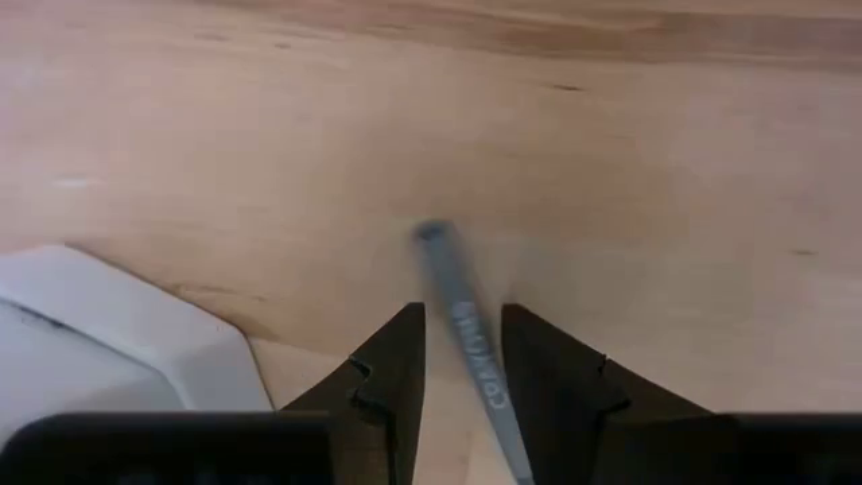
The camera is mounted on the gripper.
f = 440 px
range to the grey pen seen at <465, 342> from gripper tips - 0.6 centimeters
